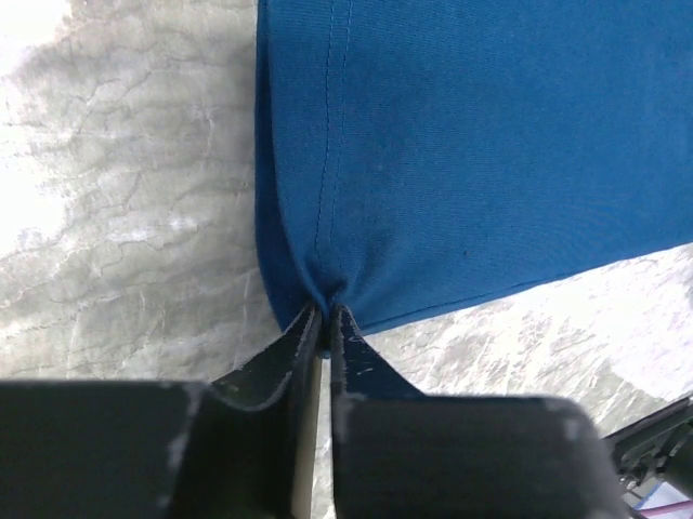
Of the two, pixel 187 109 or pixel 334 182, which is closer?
pixel 187 109

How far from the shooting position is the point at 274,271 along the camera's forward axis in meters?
0.141

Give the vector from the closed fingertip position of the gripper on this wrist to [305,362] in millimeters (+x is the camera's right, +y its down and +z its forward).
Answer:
(-3, 5, -55)

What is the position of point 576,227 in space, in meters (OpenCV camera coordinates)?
(0.115, -0.017, 0.209)

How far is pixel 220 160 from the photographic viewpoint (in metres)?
0.121

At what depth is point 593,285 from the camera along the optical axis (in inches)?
9.52

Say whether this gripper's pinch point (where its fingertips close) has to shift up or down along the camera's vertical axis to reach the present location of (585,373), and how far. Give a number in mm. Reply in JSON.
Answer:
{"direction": "down", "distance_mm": 57}

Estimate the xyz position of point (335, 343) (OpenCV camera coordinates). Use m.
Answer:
(-0.002, 0.020, 0.106)

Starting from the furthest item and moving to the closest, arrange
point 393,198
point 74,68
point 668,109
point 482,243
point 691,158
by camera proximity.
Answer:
1. point 691,158
2. point 668,109
3. point 482,243
4. point 393,198
5. point 74,68

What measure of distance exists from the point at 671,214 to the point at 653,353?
0.132 metres

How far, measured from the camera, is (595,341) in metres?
0.269

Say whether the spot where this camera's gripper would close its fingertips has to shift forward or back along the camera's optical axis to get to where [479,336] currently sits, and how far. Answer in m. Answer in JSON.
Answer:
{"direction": "forward", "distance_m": 0.061}

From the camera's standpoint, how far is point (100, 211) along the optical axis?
0.366 ft

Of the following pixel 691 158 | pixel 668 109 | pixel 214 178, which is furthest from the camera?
pixel 691 158

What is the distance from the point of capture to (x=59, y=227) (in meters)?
0.109

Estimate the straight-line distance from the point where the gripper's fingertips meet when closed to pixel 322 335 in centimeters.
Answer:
1.3

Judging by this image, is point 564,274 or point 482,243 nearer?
point 482,243

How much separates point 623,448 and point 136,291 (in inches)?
16.12

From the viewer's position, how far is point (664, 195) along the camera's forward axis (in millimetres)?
234

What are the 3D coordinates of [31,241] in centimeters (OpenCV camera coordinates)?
(-8.0, -0.5, 10.7)

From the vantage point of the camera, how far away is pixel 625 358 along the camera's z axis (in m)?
0.301

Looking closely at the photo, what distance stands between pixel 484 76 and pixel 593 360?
21.9cm

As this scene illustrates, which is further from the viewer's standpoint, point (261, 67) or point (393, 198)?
point (393, 198)

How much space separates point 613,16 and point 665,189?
0.369 ft

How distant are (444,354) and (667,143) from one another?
16.0 cm

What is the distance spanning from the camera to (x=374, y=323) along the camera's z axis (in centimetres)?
17.0

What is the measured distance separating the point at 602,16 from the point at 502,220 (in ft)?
0.284
